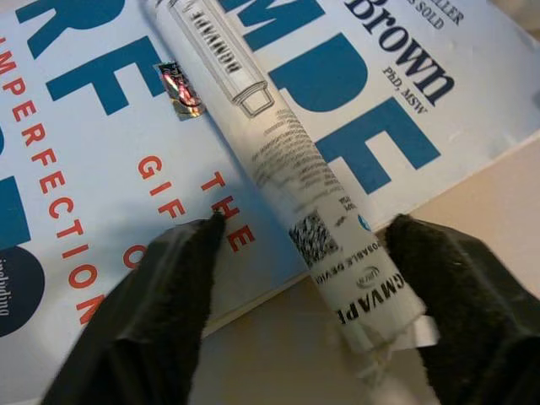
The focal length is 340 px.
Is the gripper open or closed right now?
The gripper is open, with a wide gap between its two dark fingers.
Distance of the spot at pixel (37, 34) from camera < 200 millimetres? Yes or no?
Yes.
Quick one: depth of the spot at pixel (303, 234)? Answer in a sentence.
The spot at pixel (303, 234) appears at a camera distance of 89 millimetres.
how much deeper in the frame is the spot at pixel (385, 72) than the white tube at pixel (278, 159)
Answer in a sentence.
From the camera, the spot at pixel (385, 72) is more distant than the white tube at pixel (278, 159) by 23 millimetres.
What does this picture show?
It shows a white printed tube-like item lying across a book, with two dark gripper fingers near its lower end.
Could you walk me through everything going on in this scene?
A pale book cover with big blue letters and smaller red words lies on a light surface. A white, tube-shaped item printed with black text and a square code rests across it, with a small shiny sticker beside it on the cover. Two dark, rough-looking gripper fingers reach in from the bottom of the view.
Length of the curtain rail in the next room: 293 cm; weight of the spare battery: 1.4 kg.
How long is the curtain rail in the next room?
293 cm
